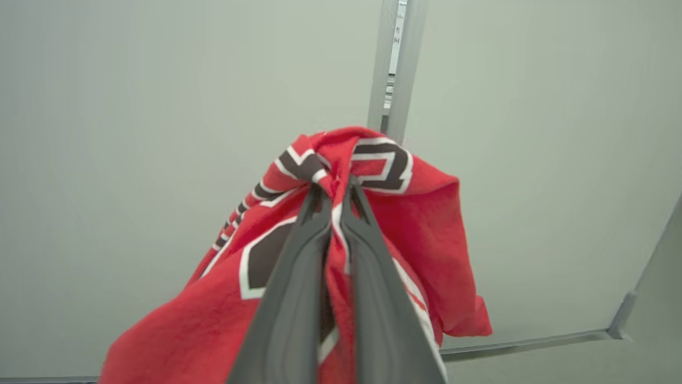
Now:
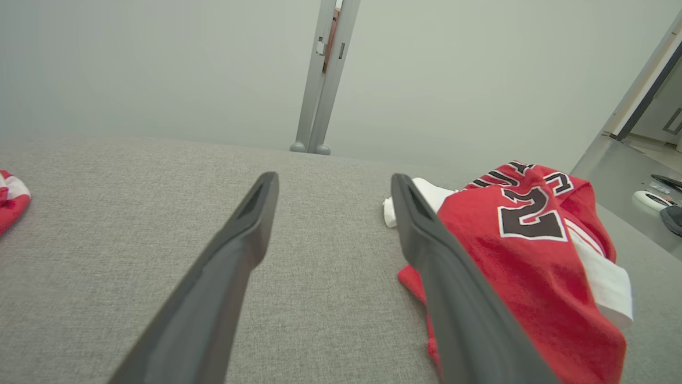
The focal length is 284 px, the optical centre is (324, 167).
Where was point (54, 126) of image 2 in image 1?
[102, 334]
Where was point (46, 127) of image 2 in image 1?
[94, 335]
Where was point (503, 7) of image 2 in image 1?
[528, 174]
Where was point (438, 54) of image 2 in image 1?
[471, 223]
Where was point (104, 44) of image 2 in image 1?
[154, 262]
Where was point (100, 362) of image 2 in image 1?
out of view
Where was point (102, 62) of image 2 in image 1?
[151, 277]
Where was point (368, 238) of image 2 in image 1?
out of view
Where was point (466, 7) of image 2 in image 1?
[492, 181]
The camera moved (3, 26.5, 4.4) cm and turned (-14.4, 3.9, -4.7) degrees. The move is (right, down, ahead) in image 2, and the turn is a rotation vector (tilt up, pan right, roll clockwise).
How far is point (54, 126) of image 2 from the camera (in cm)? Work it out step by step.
Same point in image 1: (102, 334)
Lens distortion: too large to triangulate
Depth: about 60.7 cm
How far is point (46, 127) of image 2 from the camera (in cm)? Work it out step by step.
Same point in image 1: (94, 335)
Lens distortion: too large to triangulate
Depth: about 60.3 cm
